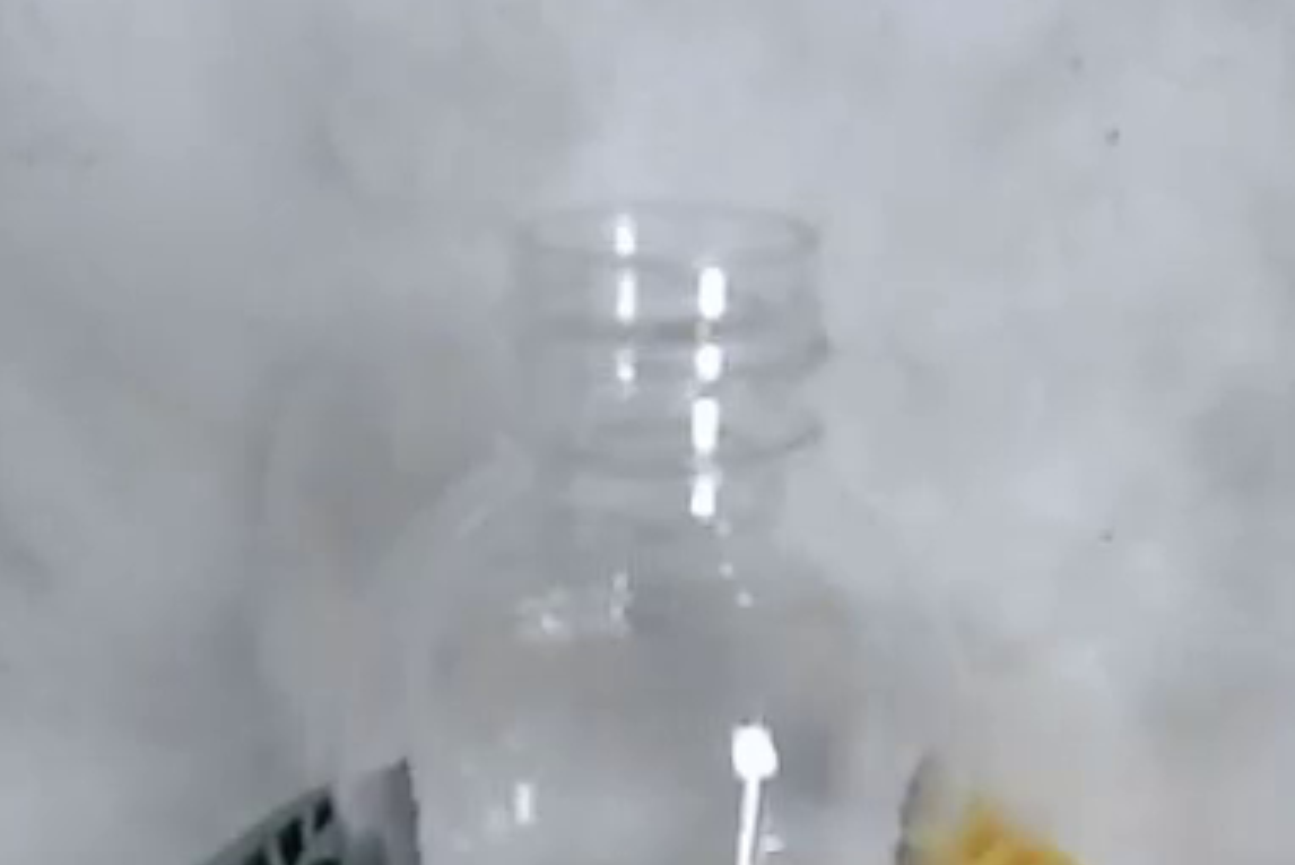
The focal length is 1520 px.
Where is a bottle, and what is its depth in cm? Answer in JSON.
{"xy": [662, 707], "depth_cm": 13.3}
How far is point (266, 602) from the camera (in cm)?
12.5
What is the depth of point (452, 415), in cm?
12.3
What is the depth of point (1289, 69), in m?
0.112
